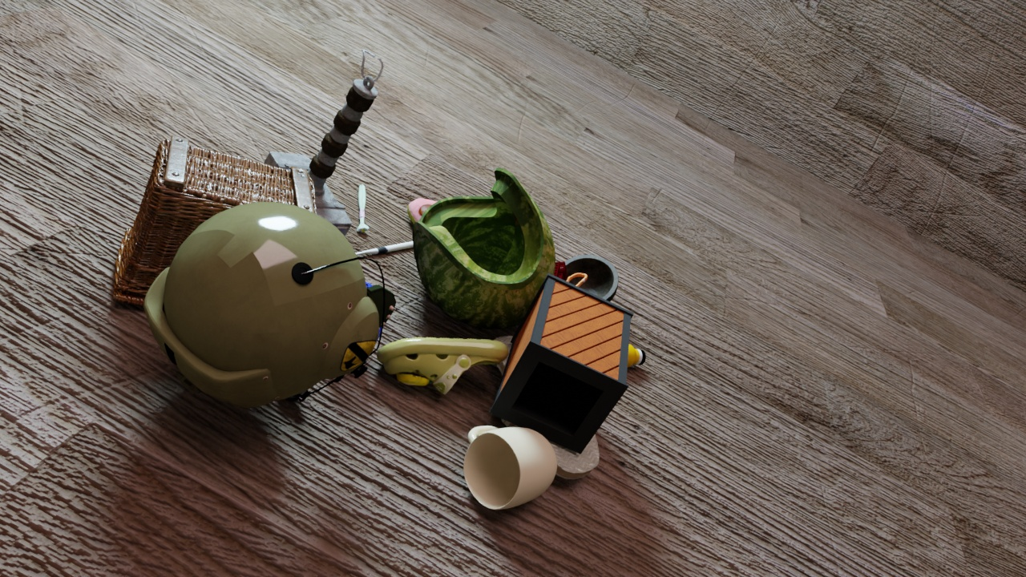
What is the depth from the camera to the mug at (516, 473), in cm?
95.9
